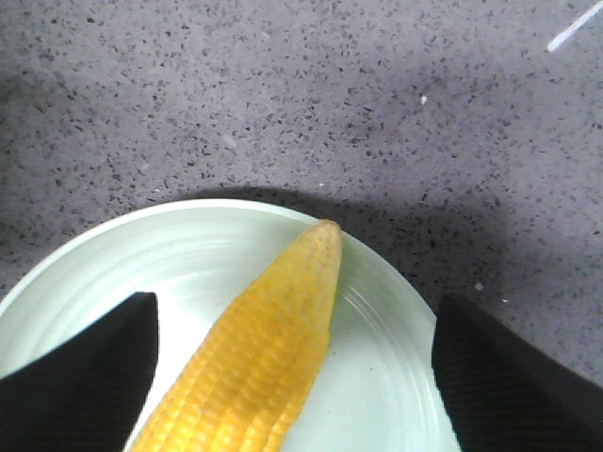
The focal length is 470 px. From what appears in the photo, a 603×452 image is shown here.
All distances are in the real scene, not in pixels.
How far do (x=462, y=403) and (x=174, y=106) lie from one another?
0.159 meters

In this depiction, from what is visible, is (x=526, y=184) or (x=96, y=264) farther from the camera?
(x=526, y=184)

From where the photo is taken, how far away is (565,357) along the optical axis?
0.206m

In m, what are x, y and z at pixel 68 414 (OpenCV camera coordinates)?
(-0.035, 0.031, 0.072)

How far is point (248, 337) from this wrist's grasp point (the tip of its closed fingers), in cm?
3.1

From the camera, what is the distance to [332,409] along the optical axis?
0.196m

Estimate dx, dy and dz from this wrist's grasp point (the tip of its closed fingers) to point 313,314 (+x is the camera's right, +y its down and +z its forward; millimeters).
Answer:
(4, 2, 29)

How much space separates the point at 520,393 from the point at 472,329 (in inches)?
0.78

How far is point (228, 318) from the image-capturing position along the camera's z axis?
5.95 inches

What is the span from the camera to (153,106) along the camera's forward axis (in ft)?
0.661

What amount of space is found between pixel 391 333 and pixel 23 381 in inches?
5.33

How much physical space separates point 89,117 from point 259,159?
0.074 meters

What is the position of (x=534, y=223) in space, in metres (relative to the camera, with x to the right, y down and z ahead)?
(0.102, 0.004, 0.207)

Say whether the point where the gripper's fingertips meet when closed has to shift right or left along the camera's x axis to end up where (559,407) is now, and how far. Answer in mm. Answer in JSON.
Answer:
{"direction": "right", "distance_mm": 39}

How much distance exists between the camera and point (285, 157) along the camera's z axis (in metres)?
0.201

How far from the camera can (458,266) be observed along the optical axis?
0.204 meters

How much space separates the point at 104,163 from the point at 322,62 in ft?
0.339

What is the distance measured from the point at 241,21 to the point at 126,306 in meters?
0.145

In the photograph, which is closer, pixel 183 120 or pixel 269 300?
pixel 269 300

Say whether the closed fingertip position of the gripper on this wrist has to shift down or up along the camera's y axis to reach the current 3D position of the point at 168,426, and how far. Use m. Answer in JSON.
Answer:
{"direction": "down", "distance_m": 0.033}

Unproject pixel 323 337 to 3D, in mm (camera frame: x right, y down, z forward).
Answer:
(7, 40, 152)

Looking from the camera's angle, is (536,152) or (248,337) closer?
(248,337)

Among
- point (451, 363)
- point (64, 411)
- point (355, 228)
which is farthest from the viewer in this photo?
point (355, 228)

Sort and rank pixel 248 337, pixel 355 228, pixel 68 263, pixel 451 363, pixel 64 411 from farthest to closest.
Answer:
pixel 355 228
pixel 68 263
pixel 248 337
pixel 451 363
pixel 64 411

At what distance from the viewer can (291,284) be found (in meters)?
0.153

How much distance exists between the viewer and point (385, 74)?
0.207 meters

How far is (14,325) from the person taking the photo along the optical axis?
0.176 m
